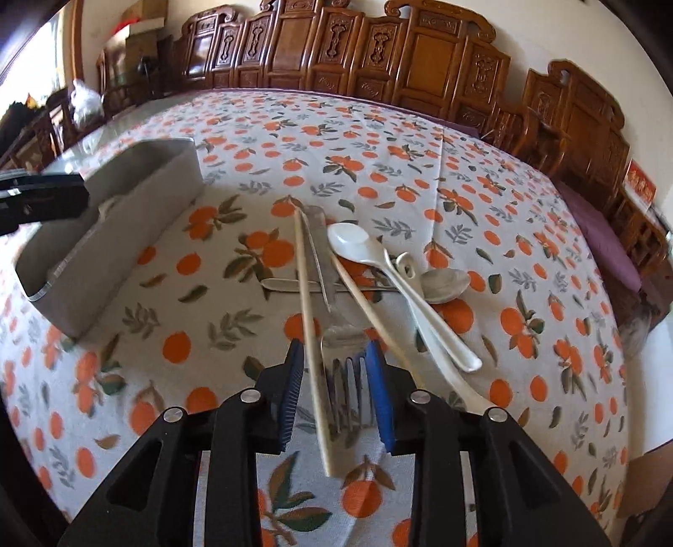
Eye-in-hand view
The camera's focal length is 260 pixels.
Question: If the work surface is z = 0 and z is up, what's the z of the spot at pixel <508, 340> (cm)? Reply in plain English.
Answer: Relative to the work surface, the height of the spot at pixel <508, 340> is 0.0 cm.

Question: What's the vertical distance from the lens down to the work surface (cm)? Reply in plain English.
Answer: The camera is 13.9 cm above the work surface.

